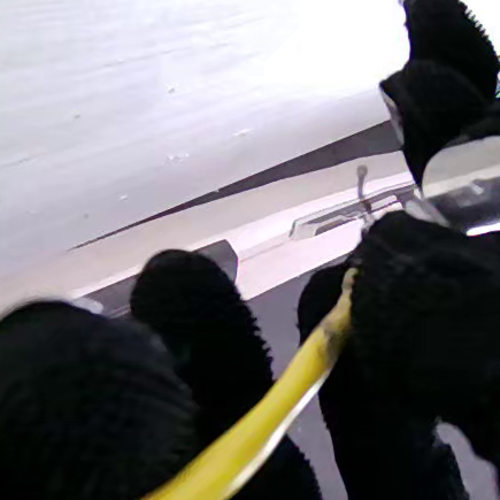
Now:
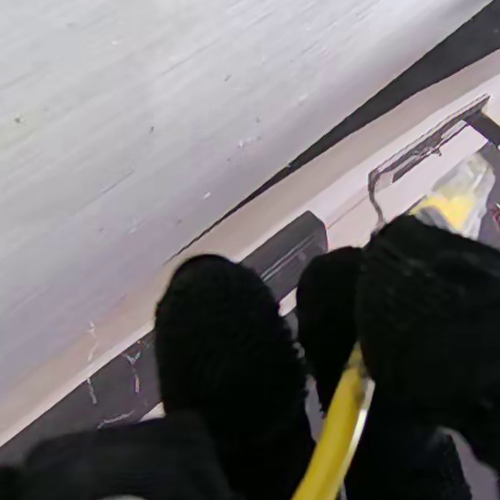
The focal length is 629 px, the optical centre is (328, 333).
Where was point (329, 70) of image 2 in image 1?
[278, 113]
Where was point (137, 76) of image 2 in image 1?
[73, 61]
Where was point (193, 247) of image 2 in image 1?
[98, 244]
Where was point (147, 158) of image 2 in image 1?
[66, 144]
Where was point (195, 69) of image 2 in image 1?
[139, 73]
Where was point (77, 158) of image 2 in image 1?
out of view
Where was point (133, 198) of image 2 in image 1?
[41, 179]
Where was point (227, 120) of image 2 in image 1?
[161, 130]
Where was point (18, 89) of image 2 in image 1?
out of view
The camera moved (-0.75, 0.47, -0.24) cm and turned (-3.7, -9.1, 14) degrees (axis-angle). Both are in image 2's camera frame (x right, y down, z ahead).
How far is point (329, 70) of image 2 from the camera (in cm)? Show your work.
In image 1: (278, 113)
Lens distortion: small
Corrected for the turn = (278, 113) rotated by (3.7, 9.1, -14) degrees = (319, 75)
Parallax in x = 319 - 329 = -10 px
Pixels from centre = 319 - 328 = -9 px
Depth = (focal length × move right - pixels from centre × move ahead) / parallax = (629 × (-0.75) - (-9) × (-0.24)) / (-10) = (-471.75 - 2.16) / (-10) = -473.91 / (-10) = 47.4 cm
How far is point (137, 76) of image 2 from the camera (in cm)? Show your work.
In image 1: (73, 61)
Lens distortion: small
Corrected for the turn = (73, 61) rotated by (3.7, 9.1, -14) degrees = (117, 86)
Parallax in x = 117 - 137 = -20 px
Pixels from centre = 117 - 328 = -211 px
Depth = (focal length × move right - pixels from centre × move ahead) / parallax = (629 × (-0.75) - (-211) × (-0.24)) / (-20) = (-471.75 - 50.64) / (-20) = -522.39 / (-20) = 26.1 cm
